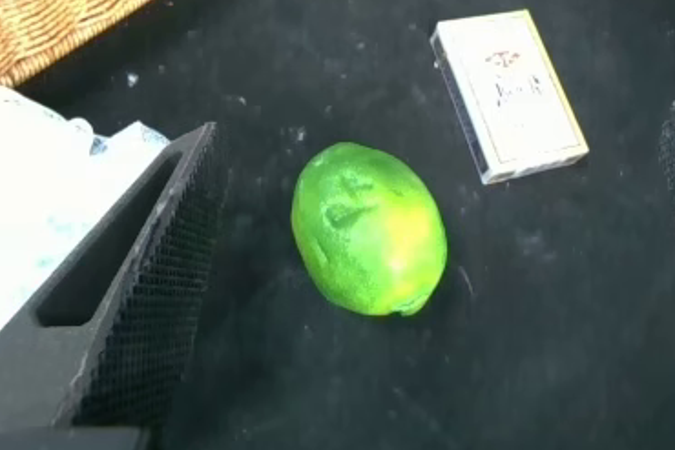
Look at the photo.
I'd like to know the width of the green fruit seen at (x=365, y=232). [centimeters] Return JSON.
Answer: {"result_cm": 7}
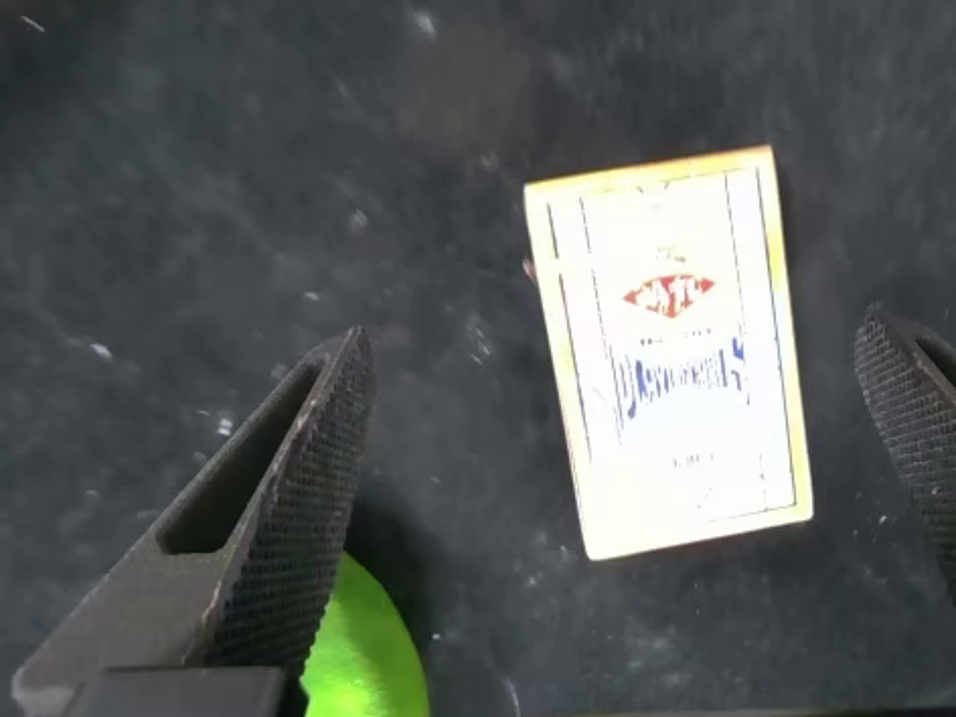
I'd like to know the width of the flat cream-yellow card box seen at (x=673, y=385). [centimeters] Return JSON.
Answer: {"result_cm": 6}
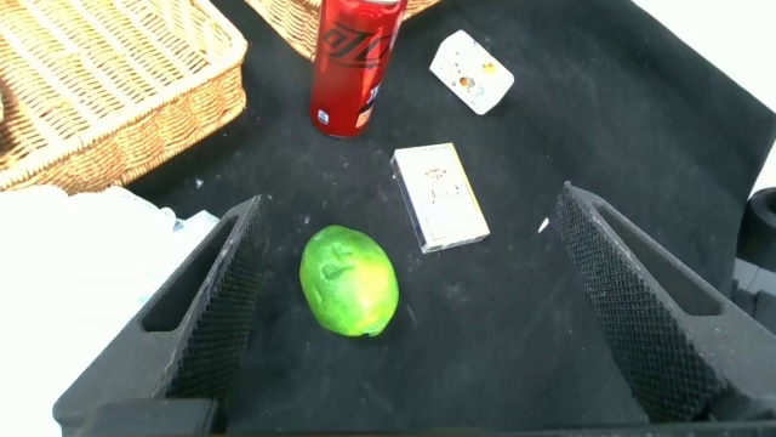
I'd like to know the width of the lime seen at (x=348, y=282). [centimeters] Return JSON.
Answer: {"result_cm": 7}
